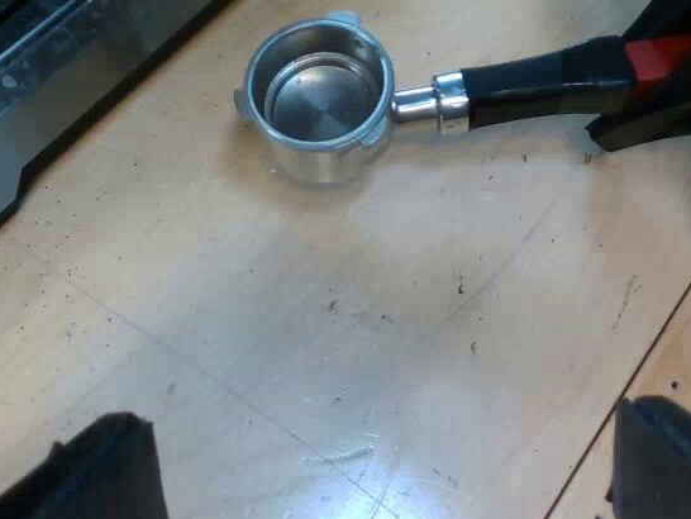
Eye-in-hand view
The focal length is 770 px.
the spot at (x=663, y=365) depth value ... 33.1 cm.
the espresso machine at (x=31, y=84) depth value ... 29.8 cm.
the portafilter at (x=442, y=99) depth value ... 32.3 cm.
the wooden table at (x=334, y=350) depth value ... 31.8 cm.
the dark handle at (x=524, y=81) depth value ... 32.2 cm.
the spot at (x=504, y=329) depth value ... 33.1 cm.
